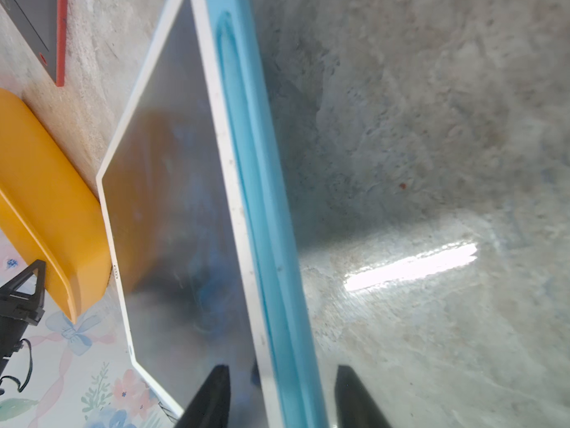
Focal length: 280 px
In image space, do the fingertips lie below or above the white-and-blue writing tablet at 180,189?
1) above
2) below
2
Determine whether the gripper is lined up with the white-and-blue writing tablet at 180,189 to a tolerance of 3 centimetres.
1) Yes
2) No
2
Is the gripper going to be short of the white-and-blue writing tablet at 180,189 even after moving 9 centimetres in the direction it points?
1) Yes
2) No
2
